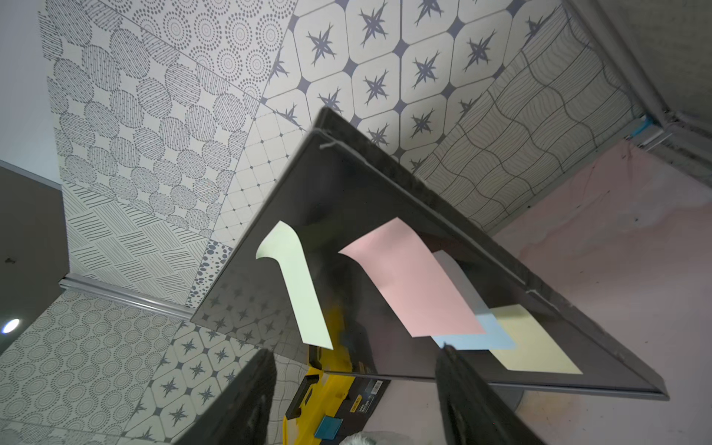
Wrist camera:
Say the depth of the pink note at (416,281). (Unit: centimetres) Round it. 14
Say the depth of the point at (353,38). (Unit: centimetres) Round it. 41
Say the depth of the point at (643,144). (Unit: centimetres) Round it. 45
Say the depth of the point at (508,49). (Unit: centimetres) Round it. 42
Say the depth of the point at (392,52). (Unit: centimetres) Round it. 42
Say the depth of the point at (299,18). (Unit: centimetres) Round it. 39
